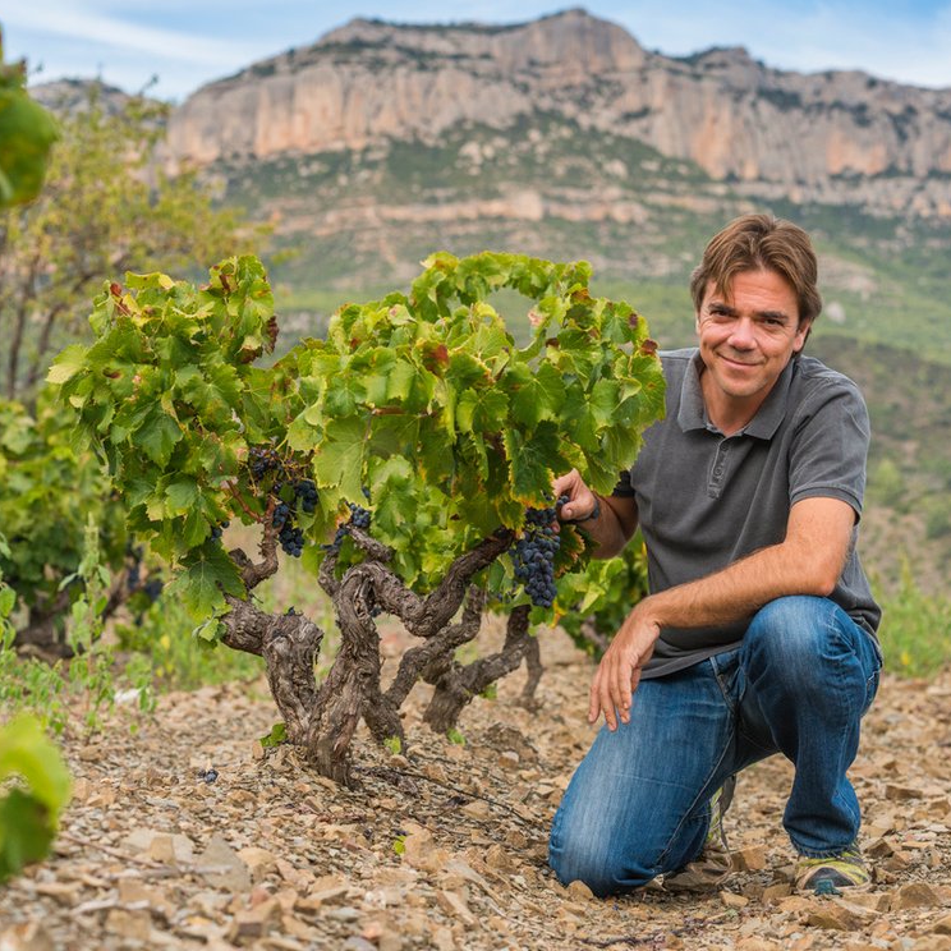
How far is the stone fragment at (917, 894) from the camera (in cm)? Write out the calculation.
Edges: (893, 901), (940, 898)
True size ≈ 12.9 cm
Size in pixels = √((940 - 893)² + (901 - 898)²) = 47 px
Focal length ≈ 1230 px
Distance from the camera = focal length · true size / size in pixels = 1230 · 12.9 / 47 = 337.6 cm
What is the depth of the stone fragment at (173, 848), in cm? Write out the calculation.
Edges: (123, 840), (193, 852)
True size ≈ 15.2 cm
Size in pixels = √((193 - 123)² + (852 - 840)²) = 71 px
Distance from the camera = focal length · true size / size in pixels = 1230 · 15.2 / 71 = 263.3 cm
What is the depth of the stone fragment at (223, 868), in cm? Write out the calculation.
Edges: (206, 845), (248, 890)
True size ≈ 12.8 cm
Size in pixels = √((248 - 206)² + (890 - 845)²) = 62 px
Distance from the camera = focal length · true size / size in pixels = 1230 · 12.8 / 62 = 253.9 cm
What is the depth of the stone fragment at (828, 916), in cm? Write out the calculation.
Edges: (804, 919), (859, 923)
True size ≈ 14.3 cm
Size in pixels = √((859 - 804)² + (923 - 919)²) = 55 px
Distance from the camera = focal length · true size / size in pixels = 1230 · 14.3 / 55 = 319.8 cm
